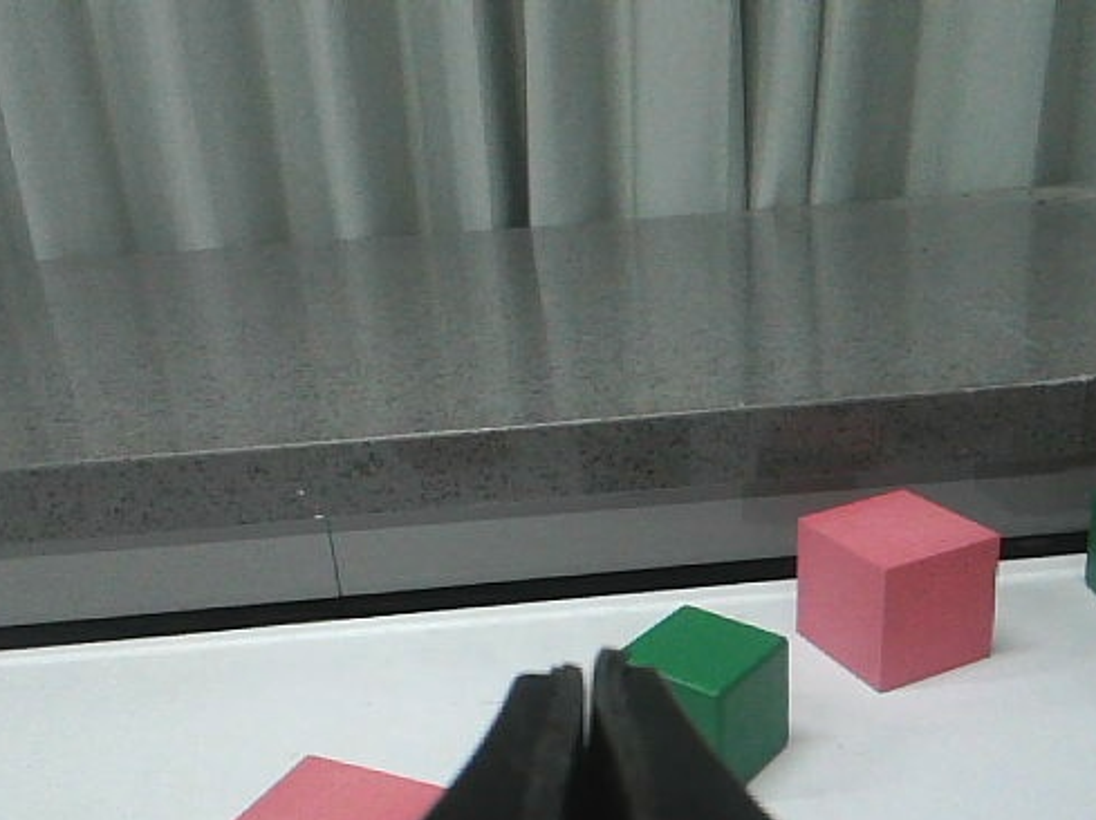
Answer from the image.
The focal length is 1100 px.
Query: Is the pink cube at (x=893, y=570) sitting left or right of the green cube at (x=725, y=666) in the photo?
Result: right
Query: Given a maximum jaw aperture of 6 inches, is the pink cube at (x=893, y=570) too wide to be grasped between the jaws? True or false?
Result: false
